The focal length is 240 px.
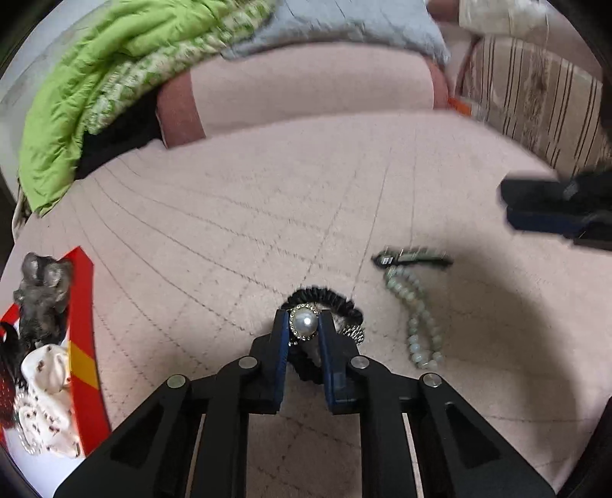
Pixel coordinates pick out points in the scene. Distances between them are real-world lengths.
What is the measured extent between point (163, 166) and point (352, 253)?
0.352m

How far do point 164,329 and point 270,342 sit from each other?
0.098 m

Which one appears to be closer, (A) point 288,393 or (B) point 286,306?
(A) point 288,393

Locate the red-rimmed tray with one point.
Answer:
(82, 337)

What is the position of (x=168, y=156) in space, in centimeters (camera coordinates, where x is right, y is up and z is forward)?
(-25.8, 18.8, 36.3)

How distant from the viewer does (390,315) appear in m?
0.141

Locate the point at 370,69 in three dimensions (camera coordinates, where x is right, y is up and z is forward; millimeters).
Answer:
(160, 455, 422)

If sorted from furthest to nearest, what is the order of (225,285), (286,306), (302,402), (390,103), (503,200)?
(390,103), (225,285), (286,306), (302,402), (503,200)

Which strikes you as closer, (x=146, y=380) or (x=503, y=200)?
(x=503, y=200)

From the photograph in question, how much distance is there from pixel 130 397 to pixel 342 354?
0.471ft

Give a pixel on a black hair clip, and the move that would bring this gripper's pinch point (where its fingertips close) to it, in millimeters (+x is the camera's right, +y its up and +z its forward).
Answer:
(413, 259), offset (84, 32, 37)

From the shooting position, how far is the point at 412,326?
0.134m

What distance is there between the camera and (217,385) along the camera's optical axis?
0.064 metres

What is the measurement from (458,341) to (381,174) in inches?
7.98

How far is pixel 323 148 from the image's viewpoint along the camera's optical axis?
0.309 meters

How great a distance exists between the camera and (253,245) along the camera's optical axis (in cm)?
18.8

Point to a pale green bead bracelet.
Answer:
(414, 320)

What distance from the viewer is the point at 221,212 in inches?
8.73

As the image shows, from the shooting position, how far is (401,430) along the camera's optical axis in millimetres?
46

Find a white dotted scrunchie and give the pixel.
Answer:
(44, 402)

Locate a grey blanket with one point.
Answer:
(337, 23)

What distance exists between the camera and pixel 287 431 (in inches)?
3.83

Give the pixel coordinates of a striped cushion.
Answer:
(536,103)
